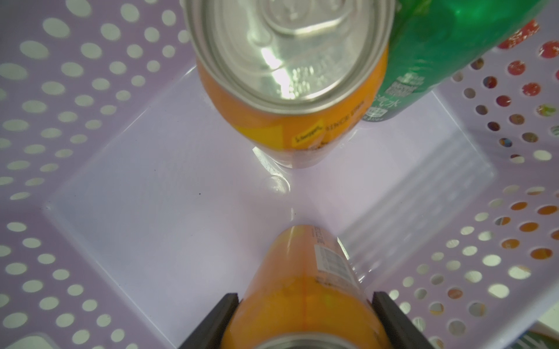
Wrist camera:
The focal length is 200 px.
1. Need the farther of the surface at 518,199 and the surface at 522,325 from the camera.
surface at 518,199
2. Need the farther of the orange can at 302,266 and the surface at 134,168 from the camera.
surface at 134,168
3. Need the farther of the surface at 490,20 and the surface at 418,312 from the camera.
surface at 418,312
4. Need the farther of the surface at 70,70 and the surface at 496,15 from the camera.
surface at 70,70
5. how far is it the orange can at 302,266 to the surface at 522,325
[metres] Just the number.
0.112
